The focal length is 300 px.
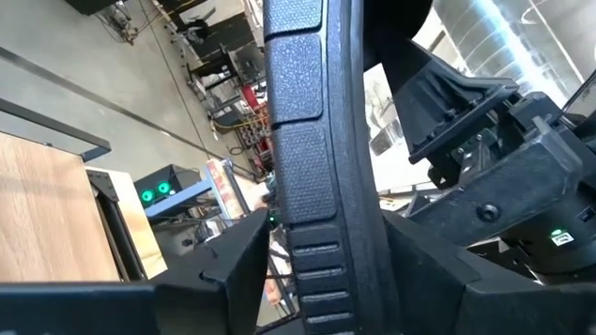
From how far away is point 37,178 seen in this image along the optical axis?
259mm

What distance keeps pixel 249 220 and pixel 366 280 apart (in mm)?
38

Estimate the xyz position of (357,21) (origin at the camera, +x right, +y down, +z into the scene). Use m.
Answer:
(0.016, -0.039, 0.080)

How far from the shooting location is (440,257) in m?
0.068

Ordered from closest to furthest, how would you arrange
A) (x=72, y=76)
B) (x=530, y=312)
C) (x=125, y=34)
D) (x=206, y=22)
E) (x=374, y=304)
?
(x=530, y=312), (x=374, y=304), (x=72, y=76), (x=125, y=34), (x=206, y=22)

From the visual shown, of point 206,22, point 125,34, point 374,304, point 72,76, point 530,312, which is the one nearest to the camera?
point 530,312

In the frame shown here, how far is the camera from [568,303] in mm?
38

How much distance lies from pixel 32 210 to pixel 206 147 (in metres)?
4.173

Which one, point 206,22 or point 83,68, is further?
point 206,22

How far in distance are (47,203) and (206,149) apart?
160.69 inches

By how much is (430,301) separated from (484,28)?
270.7 centimetres

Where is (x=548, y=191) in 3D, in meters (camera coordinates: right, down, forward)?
(0.079, 0.008, 0.095)

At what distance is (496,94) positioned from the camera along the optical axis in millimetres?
138

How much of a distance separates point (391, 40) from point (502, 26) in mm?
2571

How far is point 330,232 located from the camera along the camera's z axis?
0.258 feet

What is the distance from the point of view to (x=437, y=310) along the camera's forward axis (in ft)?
0.217

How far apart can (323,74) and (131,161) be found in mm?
2642

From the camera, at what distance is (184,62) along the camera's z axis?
198.16 inches

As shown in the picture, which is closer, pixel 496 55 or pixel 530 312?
pixel 530 312

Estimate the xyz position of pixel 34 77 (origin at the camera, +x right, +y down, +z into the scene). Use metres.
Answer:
(-1.551, -0.530, 1.784)

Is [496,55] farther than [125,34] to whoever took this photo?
No

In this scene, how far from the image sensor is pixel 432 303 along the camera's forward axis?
68 mm

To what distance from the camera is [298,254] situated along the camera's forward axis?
0.080 meters
